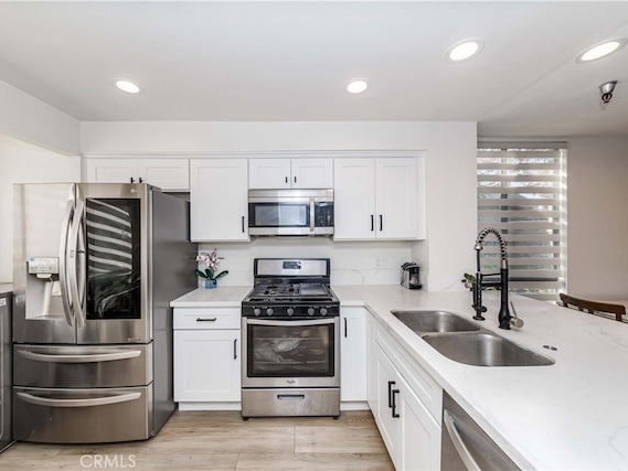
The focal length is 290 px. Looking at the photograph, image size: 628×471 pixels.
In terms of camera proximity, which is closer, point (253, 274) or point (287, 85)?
point (287, 85)

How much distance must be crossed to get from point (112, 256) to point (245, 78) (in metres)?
1.47

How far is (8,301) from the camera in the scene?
1.87 m

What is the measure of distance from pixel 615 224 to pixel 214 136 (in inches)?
160

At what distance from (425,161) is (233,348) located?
229cm

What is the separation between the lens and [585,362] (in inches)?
47.4

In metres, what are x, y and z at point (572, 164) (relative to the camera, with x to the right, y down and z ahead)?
(2.63, -0.72, 3.13)

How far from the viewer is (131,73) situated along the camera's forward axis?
5.64 feet

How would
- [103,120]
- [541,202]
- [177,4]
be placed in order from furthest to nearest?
1. [541,202]
2. [103,120]
3. [177,4]

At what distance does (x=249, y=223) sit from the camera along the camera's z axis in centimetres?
253

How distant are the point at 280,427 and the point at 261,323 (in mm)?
773

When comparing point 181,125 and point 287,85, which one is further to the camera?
point 181,125

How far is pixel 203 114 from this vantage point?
7.68 ft

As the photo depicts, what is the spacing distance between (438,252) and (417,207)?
17.3 inches

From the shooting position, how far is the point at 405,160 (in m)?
2.72

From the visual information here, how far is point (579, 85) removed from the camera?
2061 mm

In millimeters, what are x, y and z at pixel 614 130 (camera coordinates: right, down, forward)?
(2883, -1011, 2971)

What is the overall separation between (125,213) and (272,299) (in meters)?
1.21

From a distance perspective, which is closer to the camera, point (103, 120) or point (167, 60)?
point (167, 60)

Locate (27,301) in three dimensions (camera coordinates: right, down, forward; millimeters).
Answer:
(-1940, 447, 1859)

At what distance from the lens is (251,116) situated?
241 cm

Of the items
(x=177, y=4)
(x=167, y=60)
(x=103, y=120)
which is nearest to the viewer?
(x=177, y=4)

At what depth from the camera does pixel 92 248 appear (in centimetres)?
186
